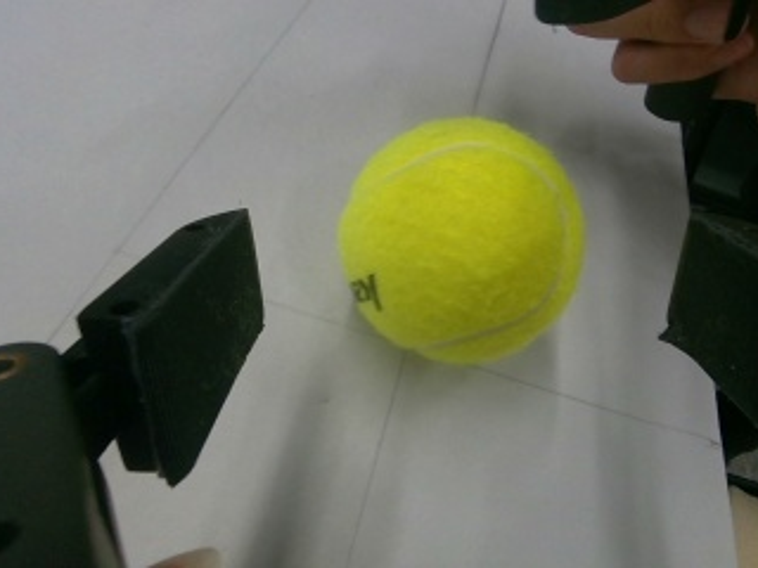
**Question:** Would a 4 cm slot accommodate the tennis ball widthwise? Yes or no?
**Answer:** No

